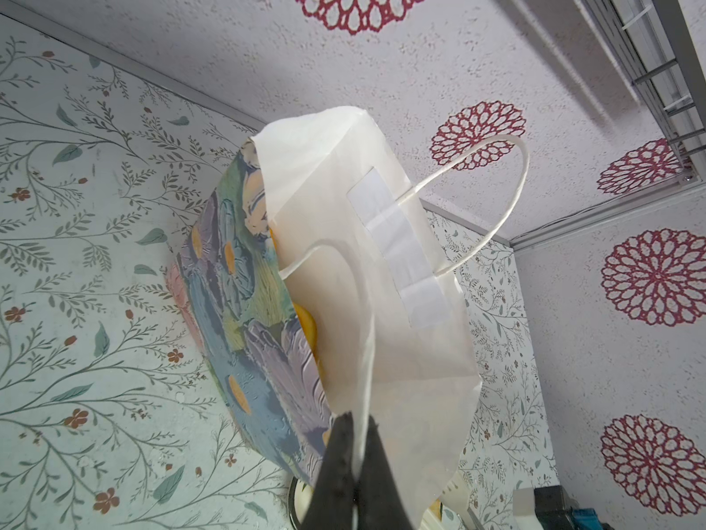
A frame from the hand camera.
Looking at this photo, what's the depth of the spot at (x=67, y=413)? Tell me briefly. 10.9 inches, roughly.
the depth at the spot at (x=570, y=354)? Tell me briefly. 30.8 inches from the camera.
does the spot at (x=610, y=164) sit closer to the lens than the spot at (x=382, y=412) does No
how far away is the spot at (x=493, y=134) from the camera in this shot
Tell me briefly. Its depth is about 22.2 inches.
Give the depth of the spot at (x=569, y=437) relative to the camera. Tell me briefly. Roughly 29.6 inches.
Compute the depth of the spot at (x=225, y=102) in camera coordinates. Tell me briefly. 19.1 inches or so.
The spot at (x=493, y=134) and the spot at (x=67, y=413): distance? Tell me briefly. Close to 27.9 inches.
